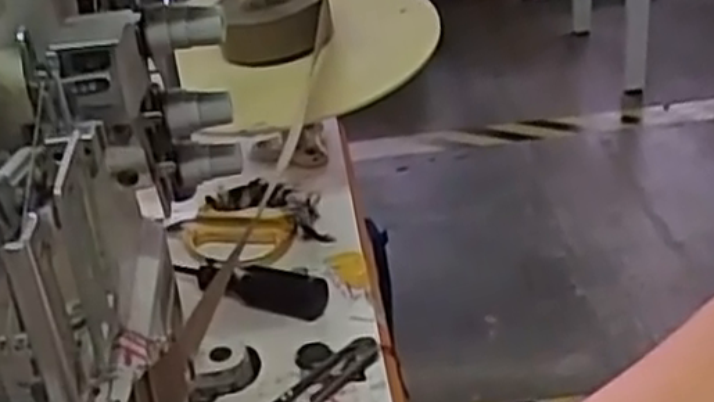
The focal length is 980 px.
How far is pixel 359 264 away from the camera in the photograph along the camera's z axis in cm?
66.3

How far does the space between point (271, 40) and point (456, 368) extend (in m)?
1.074

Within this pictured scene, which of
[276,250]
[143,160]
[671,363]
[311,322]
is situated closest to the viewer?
[671,363]

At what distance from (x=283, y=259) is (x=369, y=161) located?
154.1 cm

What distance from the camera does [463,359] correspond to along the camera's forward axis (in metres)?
1.695

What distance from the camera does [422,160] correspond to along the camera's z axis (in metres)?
2.234

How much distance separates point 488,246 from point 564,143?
496mm

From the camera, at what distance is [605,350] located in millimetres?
1731

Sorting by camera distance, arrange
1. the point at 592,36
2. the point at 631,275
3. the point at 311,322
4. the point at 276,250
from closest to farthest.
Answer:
the point at 311,322, the point at 276,250, the point at 631,275, the point at 592,36

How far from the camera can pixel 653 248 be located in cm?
186.3

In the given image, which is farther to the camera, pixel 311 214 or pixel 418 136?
pixel 418 136

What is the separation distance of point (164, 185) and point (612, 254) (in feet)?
5.008

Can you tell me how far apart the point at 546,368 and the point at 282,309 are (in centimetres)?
114.1

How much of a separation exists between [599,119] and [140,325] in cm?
219.1

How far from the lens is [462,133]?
2323mm

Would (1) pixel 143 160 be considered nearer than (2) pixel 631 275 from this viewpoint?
Yes

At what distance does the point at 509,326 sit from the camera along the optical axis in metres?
1.778

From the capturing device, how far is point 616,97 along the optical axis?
2620 millimetres

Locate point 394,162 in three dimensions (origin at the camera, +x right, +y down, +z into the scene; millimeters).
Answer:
(84, -87, 2234)

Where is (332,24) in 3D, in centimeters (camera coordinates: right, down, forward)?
(-1.9, -13.5, 74.4)

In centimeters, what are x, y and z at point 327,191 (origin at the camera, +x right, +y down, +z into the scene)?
(-2.2, -0.7, 74.6)

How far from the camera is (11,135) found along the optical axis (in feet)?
1.007

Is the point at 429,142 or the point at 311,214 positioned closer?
the point at 311,214
